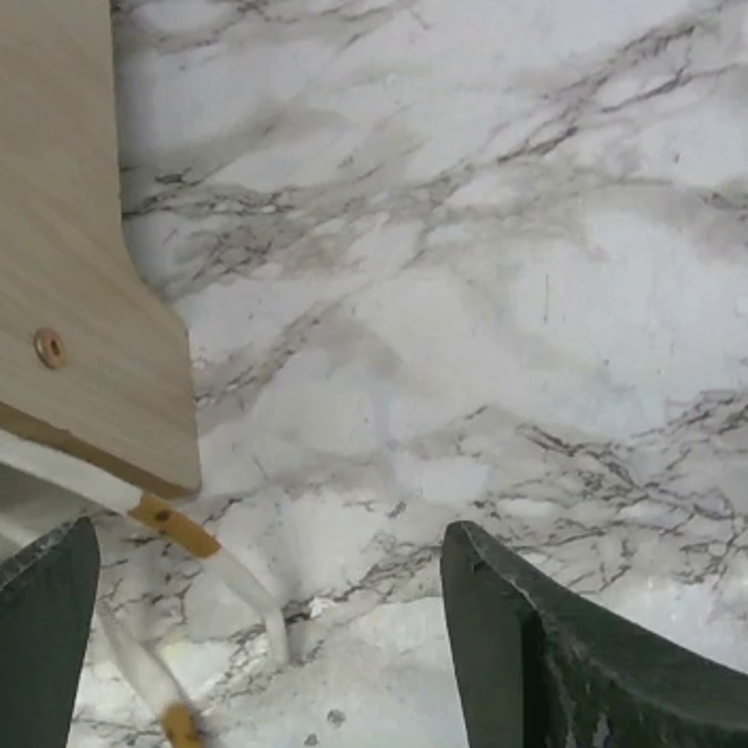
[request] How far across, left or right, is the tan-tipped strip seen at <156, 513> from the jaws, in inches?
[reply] 1.5 left
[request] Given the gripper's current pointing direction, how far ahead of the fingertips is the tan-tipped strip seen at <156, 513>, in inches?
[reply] 2.7
